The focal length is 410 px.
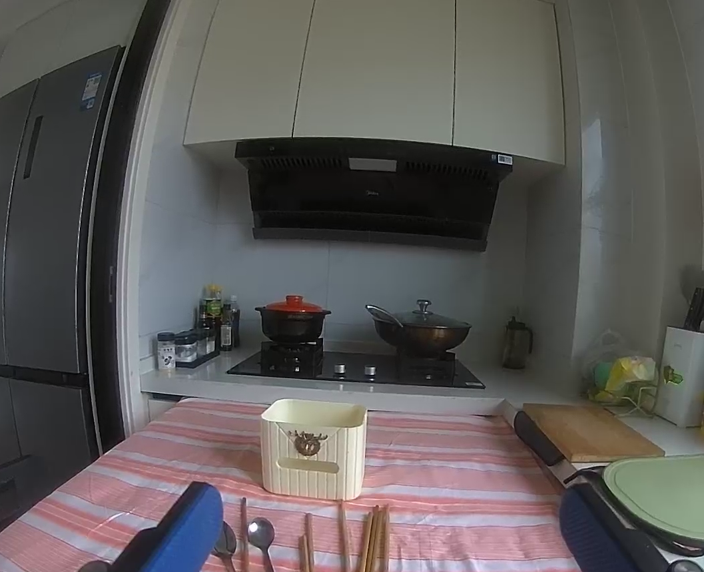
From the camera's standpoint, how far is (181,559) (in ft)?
0.265

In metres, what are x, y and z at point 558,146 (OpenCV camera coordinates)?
(0.667, -0.499, 1.197)

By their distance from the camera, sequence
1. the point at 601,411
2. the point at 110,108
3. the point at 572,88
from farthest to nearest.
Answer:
1. the point at 572,88
2. the point at 110,108
3. the point at 601,411

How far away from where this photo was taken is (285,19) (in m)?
1.252

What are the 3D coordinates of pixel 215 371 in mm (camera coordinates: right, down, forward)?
(-416, 244, 1173)

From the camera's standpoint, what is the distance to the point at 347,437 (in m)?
0.573

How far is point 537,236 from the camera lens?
56.41 inches

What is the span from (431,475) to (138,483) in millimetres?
518

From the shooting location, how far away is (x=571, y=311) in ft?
3.645

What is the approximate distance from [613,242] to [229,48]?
4.720 feet

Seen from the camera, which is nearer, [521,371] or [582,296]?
[582,296]

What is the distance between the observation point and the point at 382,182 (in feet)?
4.663

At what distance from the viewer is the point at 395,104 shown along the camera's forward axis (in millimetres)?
1228

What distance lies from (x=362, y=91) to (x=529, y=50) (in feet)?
2.038

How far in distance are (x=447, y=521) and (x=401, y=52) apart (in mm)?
1348

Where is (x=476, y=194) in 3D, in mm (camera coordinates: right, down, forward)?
(435, -341, 1401)

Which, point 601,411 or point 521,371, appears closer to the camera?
point 601,411

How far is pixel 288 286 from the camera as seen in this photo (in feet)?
5.370

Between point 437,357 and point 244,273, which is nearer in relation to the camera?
point 437,357

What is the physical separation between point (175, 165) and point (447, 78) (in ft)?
3.025

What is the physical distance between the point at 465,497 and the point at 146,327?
0.994 meters

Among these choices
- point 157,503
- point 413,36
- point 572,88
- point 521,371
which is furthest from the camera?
point 521,371

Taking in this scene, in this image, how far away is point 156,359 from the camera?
3.784ft
